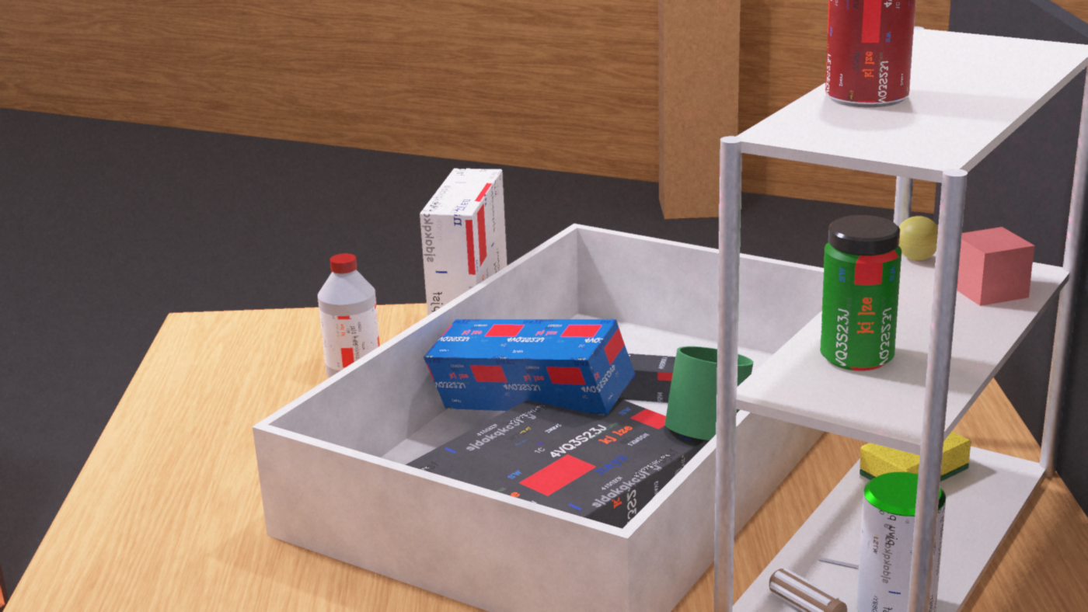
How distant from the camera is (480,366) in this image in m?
1.493

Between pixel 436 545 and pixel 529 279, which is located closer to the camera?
pixel 436 545

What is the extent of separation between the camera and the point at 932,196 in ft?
14.778

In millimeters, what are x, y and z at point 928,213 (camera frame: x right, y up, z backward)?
(1221, 295, -4531)

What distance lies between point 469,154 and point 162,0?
1.395 m

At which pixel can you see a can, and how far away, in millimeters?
(892, 544), 1162 millimeters

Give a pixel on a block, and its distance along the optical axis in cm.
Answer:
[995,266], 127.1 cm

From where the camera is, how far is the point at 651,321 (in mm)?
1783

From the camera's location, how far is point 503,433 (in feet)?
4.678

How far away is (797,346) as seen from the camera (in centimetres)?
121.9

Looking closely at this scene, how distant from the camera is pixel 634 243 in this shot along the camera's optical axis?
175.4cm

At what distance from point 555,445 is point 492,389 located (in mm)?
133

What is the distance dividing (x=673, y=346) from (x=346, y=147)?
383.2 cm

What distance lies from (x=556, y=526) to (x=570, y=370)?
0.280 metres

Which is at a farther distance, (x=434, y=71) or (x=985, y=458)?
(x=434, y=71)

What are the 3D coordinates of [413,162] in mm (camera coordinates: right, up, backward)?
(-477, 523, -5198)

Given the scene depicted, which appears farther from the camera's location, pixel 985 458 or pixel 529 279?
pixel 529 279

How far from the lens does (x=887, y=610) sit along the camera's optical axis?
1.189 meters

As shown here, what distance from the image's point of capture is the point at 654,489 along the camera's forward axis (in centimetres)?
135.4
